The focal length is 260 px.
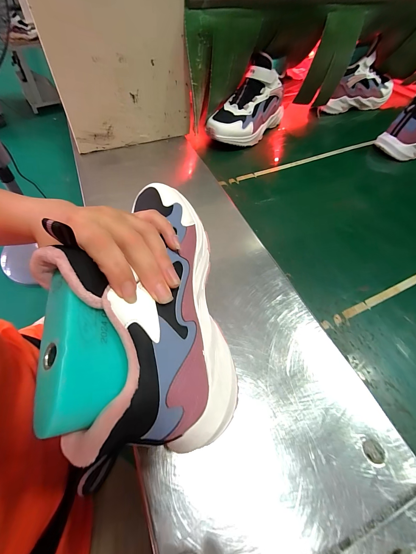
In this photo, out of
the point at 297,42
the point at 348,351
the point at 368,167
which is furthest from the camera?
the point at 368,167

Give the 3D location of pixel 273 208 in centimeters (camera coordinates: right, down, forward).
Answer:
(11.9, -13.3, 46.9)

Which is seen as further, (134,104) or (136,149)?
(136,149)

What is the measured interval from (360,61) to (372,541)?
882mm

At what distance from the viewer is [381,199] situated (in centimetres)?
54.9

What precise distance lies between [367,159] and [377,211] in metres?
0.175

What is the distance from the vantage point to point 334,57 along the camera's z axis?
0.517 meters

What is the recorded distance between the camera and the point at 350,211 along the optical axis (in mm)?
502

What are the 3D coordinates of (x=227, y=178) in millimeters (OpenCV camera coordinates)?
(37, -208, 511)

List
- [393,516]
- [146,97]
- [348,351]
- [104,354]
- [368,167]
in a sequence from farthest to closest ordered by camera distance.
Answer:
[368,167]
[146,97]
[348,351]
[393,516]
[104,354]

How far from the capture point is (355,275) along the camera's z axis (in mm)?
417

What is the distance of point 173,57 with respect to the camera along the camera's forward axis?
15.82 inches

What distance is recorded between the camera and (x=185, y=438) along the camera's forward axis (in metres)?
0.207

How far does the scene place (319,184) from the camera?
529mm

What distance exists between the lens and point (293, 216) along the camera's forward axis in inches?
18.43

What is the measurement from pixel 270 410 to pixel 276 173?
440 mm

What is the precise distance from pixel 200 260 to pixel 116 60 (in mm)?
383

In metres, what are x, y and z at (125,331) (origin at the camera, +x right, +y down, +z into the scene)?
(-0.054, 0.032, 0.171)

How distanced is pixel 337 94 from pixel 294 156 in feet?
0.890

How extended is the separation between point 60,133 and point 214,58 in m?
1.869

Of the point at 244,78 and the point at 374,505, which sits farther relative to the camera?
the point at 244,78

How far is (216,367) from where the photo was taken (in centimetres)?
22.1

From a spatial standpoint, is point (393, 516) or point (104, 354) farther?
point (393, 516)
